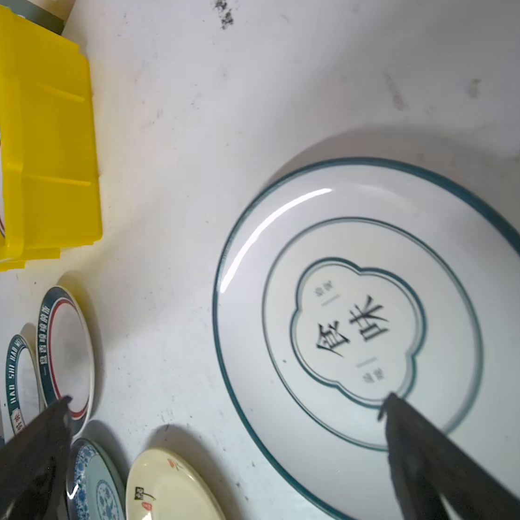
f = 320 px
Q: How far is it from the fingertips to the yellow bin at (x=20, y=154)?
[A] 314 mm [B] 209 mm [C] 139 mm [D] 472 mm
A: [A]
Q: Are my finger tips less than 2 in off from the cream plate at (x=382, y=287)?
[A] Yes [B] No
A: [B]
